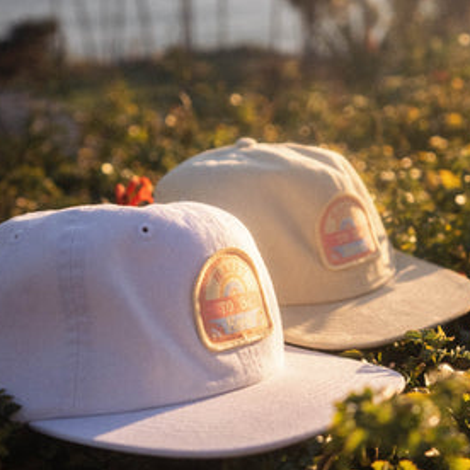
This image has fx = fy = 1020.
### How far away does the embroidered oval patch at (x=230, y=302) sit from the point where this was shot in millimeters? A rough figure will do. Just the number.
582

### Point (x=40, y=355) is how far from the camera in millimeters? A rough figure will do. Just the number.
550

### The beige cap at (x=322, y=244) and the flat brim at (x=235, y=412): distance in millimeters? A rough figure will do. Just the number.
204

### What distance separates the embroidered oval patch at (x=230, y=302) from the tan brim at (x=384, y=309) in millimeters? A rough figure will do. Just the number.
168

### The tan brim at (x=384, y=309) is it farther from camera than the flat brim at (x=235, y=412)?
Yes.

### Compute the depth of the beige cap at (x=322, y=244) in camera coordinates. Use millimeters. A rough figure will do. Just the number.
723

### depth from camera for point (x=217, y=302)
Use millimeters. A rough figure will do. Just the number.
576

